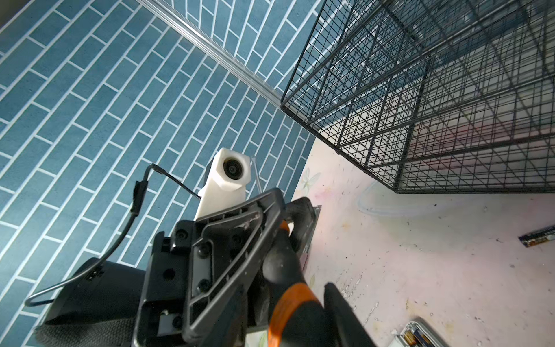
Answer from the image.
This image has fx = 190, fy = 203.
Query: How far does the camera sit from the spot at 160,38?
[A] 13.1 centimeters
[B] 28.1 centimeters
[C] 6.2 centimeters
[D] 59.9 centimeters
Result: D
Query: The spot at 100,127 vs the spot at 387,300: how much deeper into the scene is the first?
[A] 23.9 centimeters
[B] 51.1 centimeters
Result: A
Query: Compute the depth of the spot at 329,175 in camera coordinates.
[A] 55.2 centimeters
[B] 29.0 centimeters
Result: A
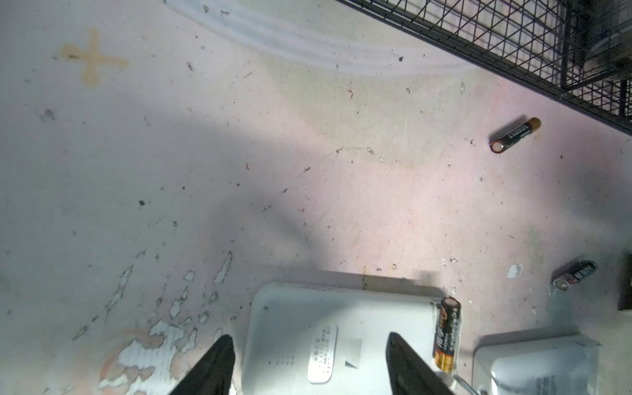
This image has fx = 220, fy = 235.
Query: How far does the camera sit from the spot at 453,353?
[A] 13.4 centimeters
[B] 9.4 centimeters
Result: A
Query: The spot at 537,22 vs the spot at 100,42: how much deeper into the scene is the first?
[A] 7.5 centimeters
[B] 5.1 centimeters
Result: A
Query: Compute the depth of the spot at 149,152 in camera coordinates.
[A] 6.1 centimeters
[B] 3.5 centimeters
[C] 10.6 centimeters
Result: C
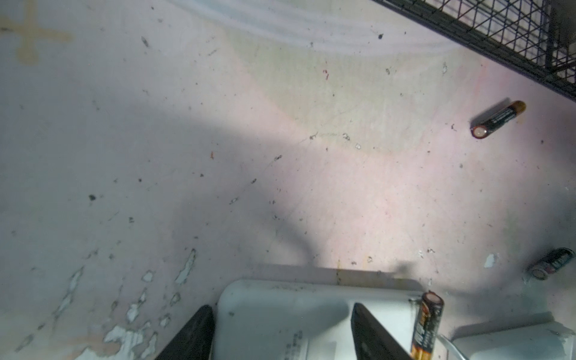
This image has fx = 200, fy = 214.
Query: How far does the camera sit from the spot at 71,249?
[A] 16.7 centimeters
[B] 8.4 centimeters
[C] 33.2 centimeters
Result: B
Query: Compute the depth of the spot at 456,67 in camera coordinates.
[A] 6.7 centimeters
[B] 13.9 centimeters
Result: B
